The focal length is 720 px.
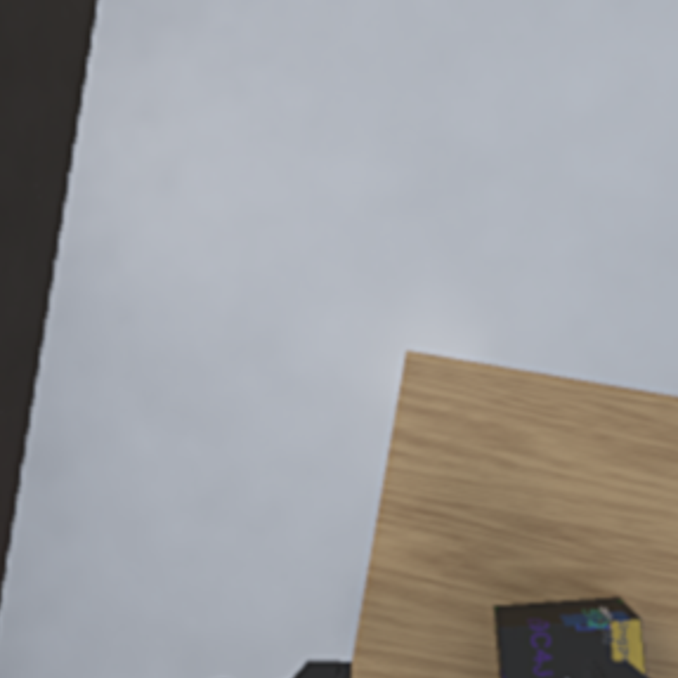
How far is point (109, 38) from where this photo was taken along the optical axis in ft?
1.616

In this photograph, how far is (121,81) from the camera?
48.9 cm

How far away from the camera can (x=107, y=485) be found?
0.462 meters

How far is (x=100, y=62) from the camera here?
1.614ft

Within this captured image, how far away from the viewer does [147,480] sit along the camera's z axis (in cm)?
45.9
